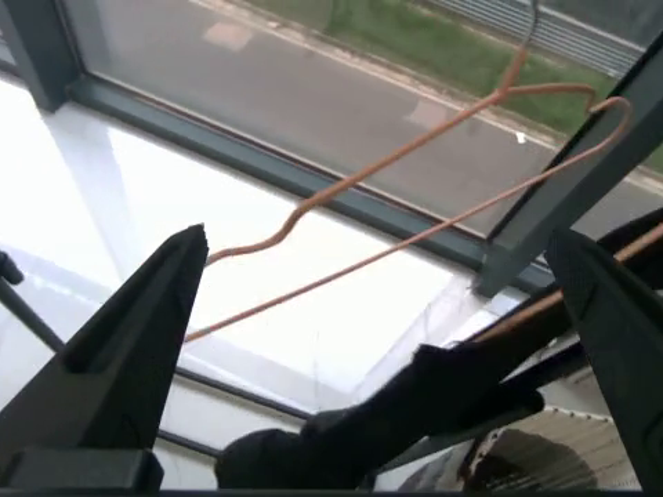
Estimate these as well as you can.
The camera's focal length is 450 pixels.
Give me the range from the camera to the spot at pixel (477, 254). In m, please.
approx. 1.290 meters

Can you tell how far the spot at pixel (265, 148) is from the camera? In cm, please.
approx. 127.9 centimeters

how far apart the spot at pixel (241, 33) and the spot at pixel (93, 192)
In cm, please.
approx. 56.9 centimeters

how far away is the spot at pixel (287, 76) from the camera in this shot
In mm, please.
approx. 1074 millimeters

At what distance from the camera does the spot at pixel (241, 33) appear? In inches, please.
approx. 40.0 inches

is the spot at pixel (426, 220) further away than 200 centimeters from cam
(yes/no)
no

